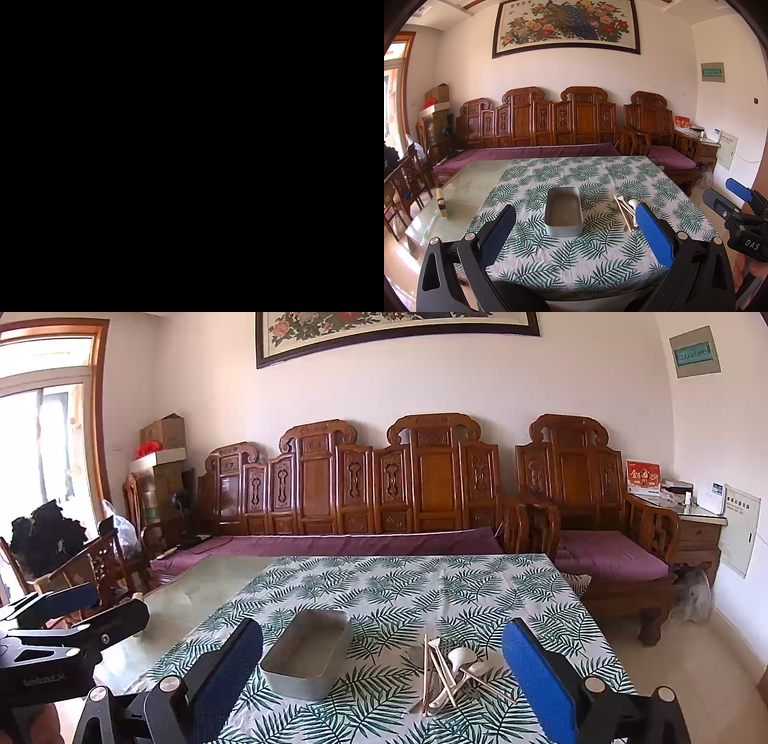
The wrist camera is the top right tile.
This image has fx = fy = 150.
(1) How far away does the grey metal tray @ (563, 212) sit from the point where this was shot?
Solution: Roughly 0.529 m
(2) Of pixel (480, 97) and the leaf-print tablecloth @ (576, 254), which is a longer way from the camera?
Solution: Pixel (480, 97)
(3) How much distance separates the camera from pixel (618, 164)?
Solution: Roughly 0.902 m
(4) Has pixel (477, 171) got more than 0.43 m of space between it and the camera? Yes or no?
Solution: Yes
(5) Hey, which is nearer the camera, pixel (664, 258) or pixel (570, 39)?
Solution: Pixel (664, 258)
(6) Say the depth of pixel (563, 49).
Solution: Roughly 1.310 m
